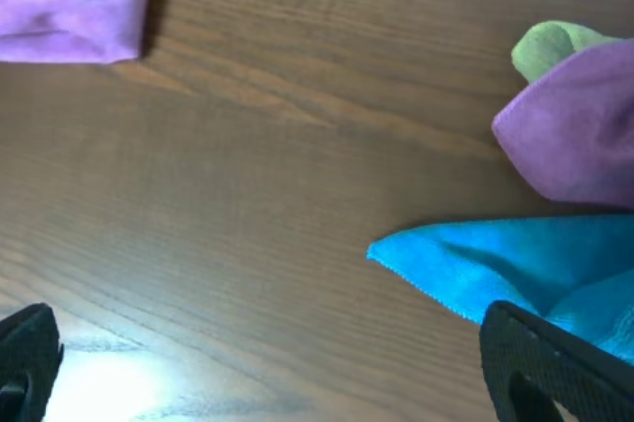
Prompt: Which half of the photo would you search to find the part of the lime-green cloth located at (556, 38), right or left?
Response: right

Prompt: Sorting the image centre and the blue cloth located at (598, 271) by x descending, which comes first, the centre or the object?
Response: the object

